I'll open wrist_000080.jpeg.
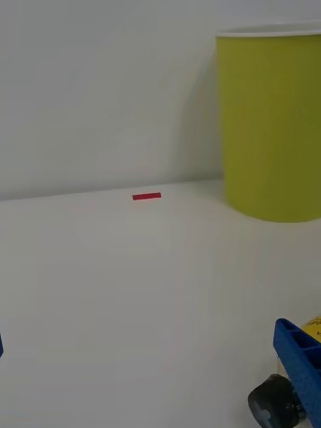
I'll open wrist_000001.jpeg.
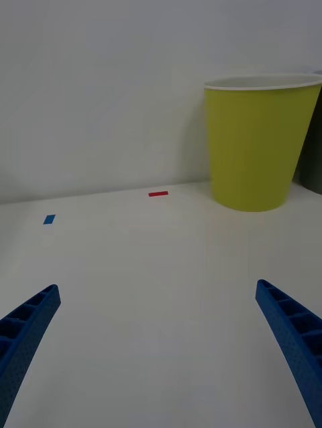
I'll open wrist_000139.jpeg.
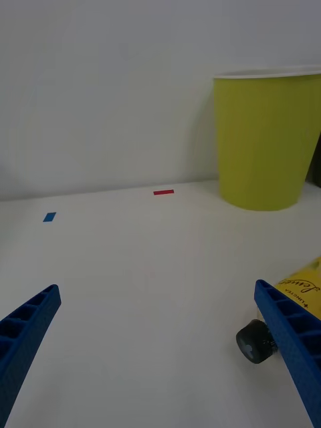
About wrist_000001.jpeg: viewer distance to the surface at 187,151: 626 millimeters
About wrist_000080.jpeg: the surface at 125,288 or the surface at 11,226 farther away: The surface at 11,226
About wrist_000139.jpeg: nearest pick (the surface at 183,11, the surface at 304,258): The surface at 304,258
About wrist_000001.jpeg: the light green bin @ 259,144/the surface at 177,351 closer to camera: The surface at 177,351
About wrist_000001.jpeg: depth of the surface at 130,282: 385 millimeters
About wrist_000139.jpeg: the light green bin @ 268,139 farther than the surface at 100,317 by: 111 millimeters
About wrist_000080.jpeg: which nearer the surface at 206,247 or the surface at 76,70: The surface at 206,247
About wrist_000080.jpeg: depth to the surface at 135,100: 570 millimeters
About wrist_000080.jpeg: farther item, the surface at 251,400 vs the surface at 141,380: The surface at 141,380
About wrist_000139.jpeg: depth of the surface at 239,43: 500 millimeters
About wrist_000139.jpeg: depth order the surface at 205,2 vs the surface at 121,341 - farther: The surface at 205,2
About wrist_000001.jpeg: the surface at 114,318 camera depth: 329 millimeters
